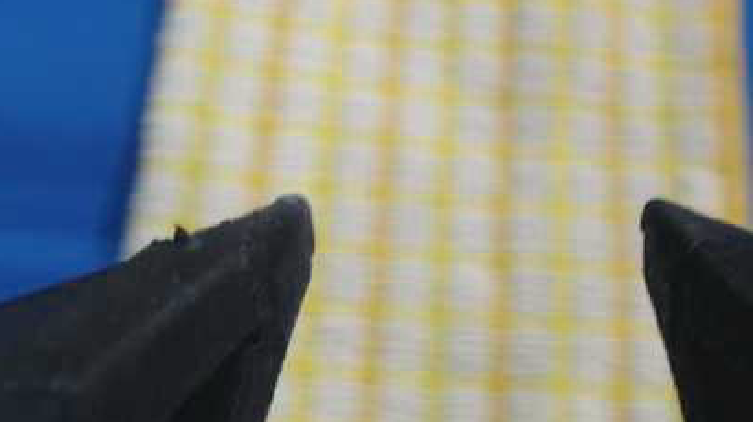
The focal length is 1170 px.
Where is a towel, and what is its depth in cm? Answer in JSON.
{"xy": [454, 24], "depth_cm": 27.7}
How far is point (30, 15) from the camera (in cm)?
26.3
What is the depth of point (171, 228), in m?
0.25
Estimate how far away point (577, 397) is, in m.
0.25
